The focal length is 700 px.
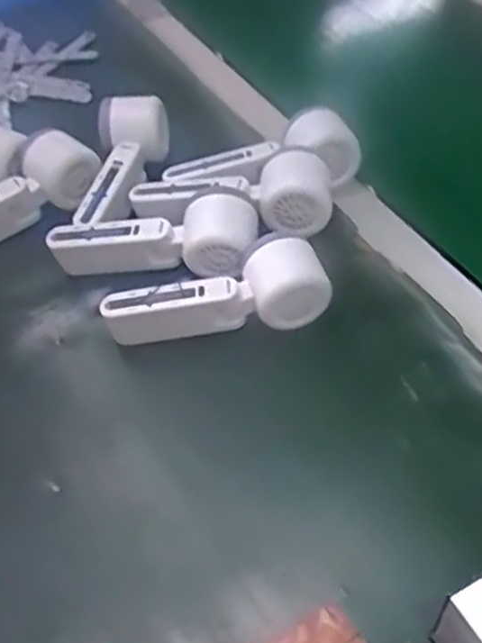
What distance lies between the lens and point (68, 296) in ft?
1.858

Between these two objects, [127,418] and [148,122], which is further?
[148,122]

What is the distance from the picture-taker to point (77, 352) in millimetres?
531

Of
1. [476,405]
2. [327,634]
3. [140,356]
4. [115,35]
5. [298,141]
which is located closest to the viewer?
[327,634]

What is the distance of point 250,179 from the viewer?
0.572 meters

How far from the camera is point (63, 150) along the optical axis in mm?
598

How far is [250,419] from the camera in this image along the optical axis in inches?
19.64

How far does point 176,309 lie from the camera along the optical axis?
502 millimetres

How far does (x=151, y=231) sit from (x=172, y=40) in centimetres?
36.2

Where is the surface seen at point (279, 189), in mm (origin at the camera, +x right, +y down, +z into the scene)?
(30, -101, 544)

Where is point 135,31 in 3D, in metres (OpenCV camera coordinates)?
(-0.112, -0.310, 0.780)

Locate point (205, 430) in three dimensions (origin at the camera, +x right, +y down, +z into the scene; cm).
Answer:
(-2.5, 7.9, 49.8)

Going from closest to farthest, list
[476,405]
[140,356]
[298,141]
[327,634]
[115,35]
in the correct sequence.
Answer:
1. [327,634]
2. [476,405]
3. [140,356]
4. [298,141]
5. [115,35]

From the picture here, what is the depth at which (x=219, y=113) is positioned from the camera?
2.940 ft

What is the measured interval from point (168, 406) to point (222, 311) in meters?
0.081

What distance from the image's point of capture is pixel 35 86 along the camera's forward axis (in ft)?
2.267

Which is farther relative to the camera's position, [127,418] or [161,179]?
[161,179]

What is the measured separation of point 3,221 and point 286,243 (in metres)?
0.244

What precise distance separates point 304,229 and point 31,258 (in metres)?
0.231

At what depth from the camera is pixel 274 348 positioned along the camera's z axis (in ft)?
1.716

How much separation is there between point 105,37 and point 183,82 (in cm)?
12.4
